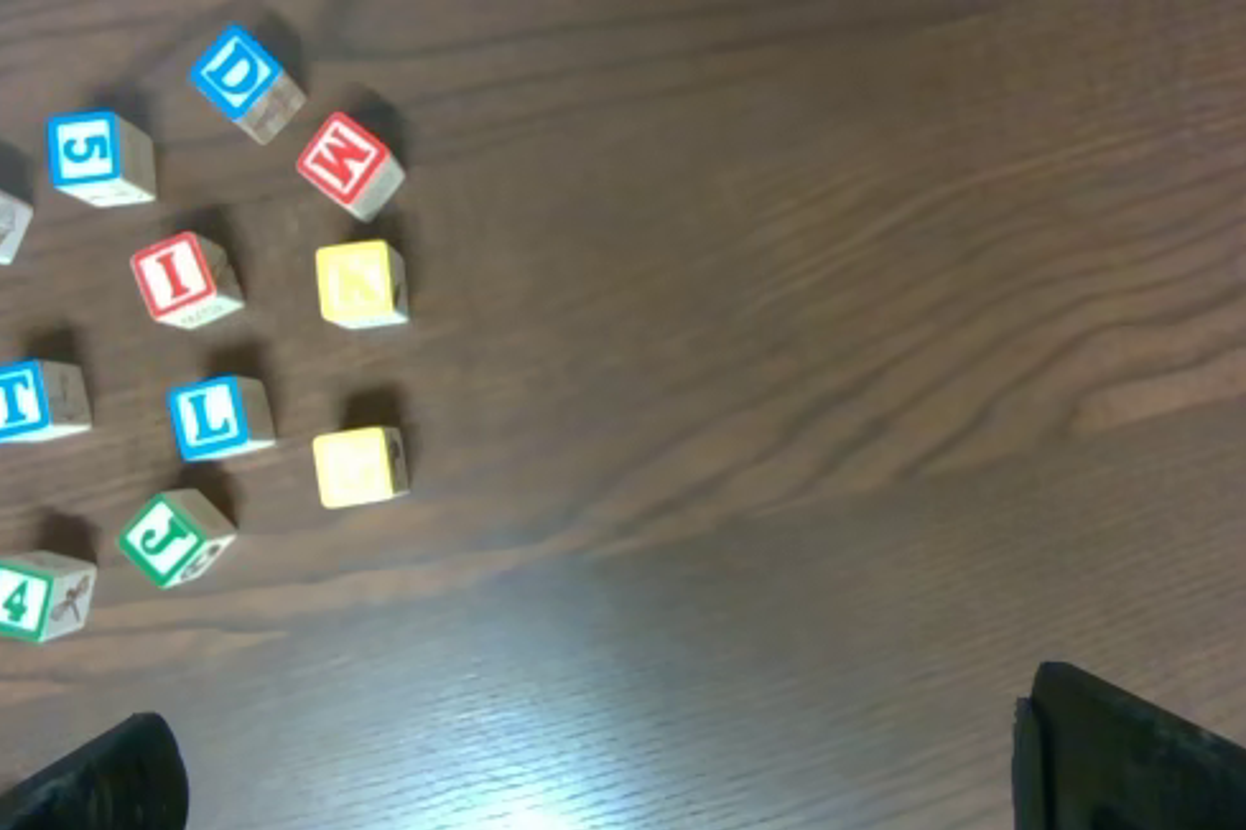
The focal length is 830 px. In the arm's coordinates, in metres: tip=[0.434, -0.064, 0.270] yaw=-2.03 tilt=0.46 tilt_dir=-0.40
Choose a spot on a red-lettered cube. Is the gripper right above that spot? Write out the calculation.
Red-lettered cube: at (184, 271)
Spot straight below the gripper: (598, 552)
Offset right in the image ≈ -0.174 m
Offset up in the image ≈ 0.120 m
Image right, in the arm's axes = (cos(yaw), sin(yaw)) = (cos(-2.03), sin(-2.03)) = (-0.443, -0.896)
Image up, in the arm's axes = (-sin(yaw), cos(yaw)) = (0.896, -0.443)
Move = offset right × image right + offset up × image up = -0.174 × (-0.443, -0.896) + 0.120 × (0.896, -0.443) = (0.185, 0.103) m
New position = tip + move = (0.434, -0.064) + (0.185, 0.103) = (0.619, 0.039) m
Length of the move = √(0.185² + 0.103²) = 0.212 m
Lined up (within 0.02 m)? 0.212 ≥ 0.02, so no
